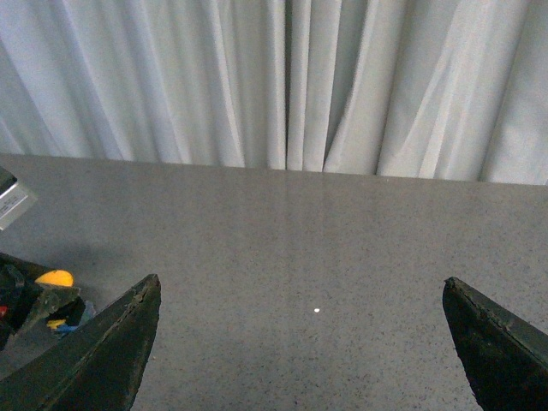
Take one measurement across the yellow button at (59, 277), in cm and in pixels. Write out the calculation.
Real span ≈ 3.3 cm
Endpoints: (39, 275), (74, 279)
Span in the image = sqrt((74 - 39)^2 + (279 - 275)^2) = 35 px
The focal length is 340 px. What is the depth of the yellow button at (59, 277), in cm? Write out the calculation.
Distance = focal length * real span / span in the image = 340 * 3.3 / 35 = 32.1 cm
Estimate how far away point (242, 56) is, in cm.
60.9
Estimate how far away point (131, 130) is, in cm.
73.7
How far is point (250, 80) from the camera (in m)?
0.63
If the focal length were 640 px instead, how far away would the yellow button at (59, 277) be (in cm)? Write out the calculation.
Distance = focal length * real span / span in the image = 640 * 3.3 / 35 = 60.3 cm
